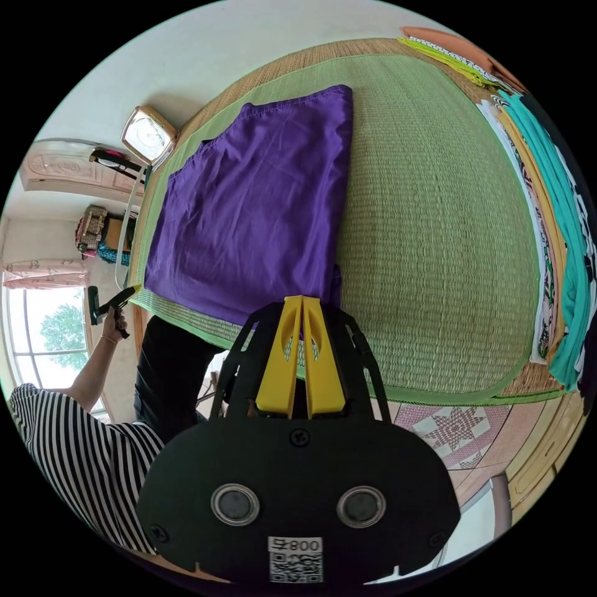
Say the depth of the surface at (154,245). Use metres. Reply in plain English.
Answer: Relative to the camera, the surface at (154,245) sits at a depth of 0.412 m.
Say the depth of the surface at (392,185). Use metres. Reply in plain English.
Answer: Relative to the camera, the surface at (392,185) sits at a depth of 0.141 m.
Say the depth of the surface at (193,278). Use metres. Reply in plain English.
Answer: Relative to the camera, the surface at (193,278) sits at a depth of 0.251 m.
Say the depth of the surface at (402,418). Use metres. Reply in plain English.
Answer: Relative to the camera, the surface at (402,418) sits at a depth of 0.572 m.
Say the depth of the surface at (392,266). Use metres. Reply in plain English.
Answer: Relative to the camera, the surface at (392,266) sits at a depth of 0.144 m.
Say the depth of the surface at (434,215). Use metres. Reply in plain English.
Answer: Relative to the camera, the surface at (434,215) sits at a depth of 0.124 m.
